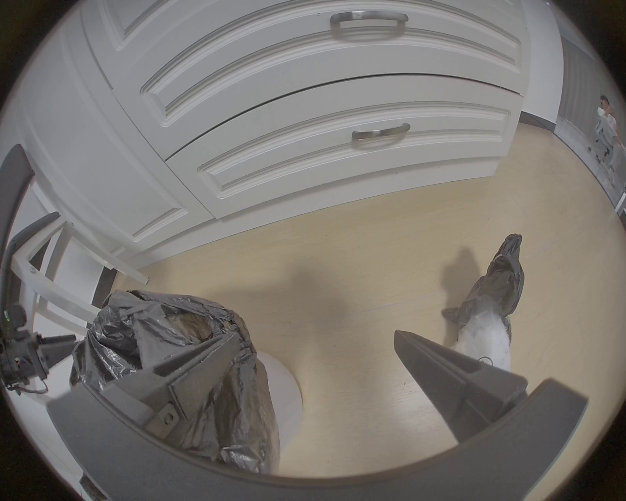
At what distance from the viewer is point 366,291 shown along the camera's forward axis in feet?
0.94

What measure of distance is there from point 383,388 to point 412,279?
0.611 ft

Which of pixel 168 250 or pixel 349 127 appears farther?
pixel 168 250

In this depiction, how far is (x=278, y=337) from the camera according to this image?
286 millimetres

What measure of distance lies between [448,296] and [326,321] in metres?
0.22

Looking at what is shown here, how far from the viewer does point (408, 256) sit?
296 millimetres

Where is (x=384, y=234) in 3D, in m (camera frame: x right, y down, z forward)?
(0.150, -0.035, 0.334)

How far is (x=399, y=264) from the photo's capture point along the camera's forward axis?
294 mm

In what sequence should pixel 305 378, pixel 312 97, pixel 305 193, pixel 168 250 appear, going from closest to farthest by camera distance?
1. pixel 312 97
2. pixel 305 378
3. pixel 305 193
4. pixel 168 250

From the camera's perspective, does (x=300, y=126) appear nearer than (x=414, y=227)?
Yes

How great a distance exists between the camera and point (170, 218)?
35.6 centimetres

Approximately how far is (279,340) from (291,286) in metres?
0.11

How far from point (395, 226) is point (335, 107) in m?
0.25

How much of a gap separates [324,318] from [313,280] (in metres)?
0.08

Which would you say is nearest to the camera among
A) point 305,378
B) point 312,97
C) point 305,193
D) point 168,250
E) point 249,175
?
point 312,97

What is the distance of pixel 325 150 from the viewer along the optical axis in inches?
11.00

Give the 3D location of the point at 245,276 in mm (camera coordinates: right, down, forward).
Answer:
(-155, 58, 375)

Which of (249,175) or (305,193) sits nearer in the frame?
(249,175)

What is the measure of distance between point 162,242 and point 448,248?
30.38 inches

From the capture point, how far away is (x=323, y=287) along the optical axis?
0.31 m

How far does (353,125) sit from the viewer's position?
9.47 inches

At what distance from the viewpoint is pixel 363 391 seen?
0.20 m

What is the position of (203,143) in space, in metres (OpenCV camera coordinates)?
(-0.189, -0.186, 0.230)
